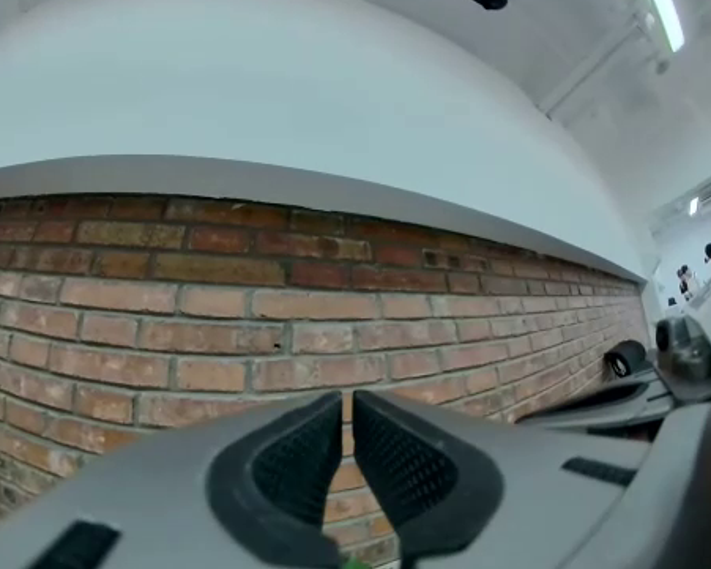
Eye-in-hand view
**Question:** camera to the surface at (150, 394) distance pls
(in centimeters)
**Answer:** Roughly 26.7 cm from the viewpoint.

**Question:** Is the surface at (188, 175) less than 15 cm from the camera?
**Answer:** No.

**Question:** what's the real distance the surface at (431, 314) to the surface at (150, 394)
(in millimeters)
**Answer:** ~522 mm

